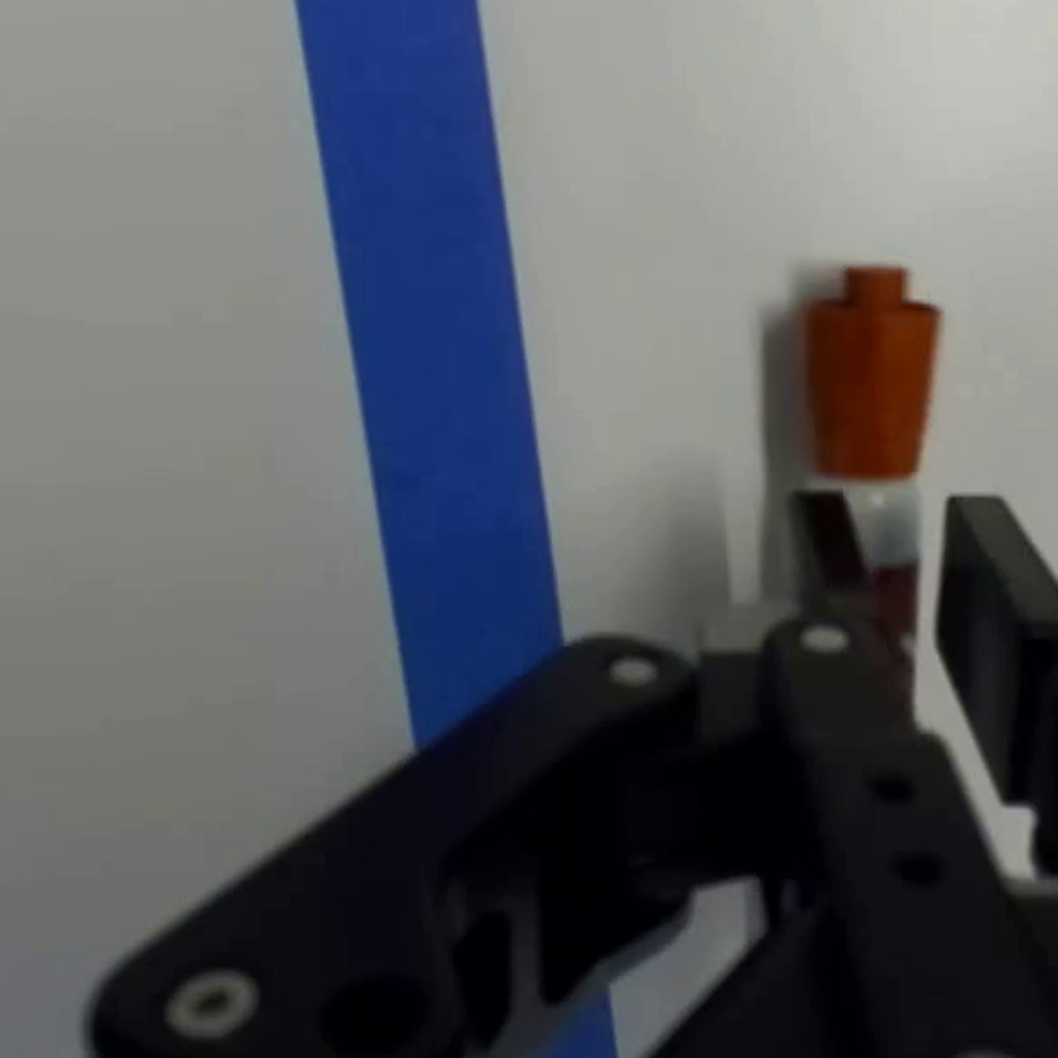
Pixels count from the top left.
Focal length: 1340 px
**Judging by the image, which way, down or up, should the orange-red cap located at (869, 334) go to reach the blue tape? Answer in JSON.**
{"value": "down"}

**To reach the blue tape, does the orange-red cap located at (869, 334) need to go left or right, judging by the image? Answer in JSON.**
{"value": "left"}

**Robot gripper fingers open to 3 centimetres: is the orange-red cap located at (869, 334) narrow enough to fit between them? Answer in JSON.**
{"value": true}

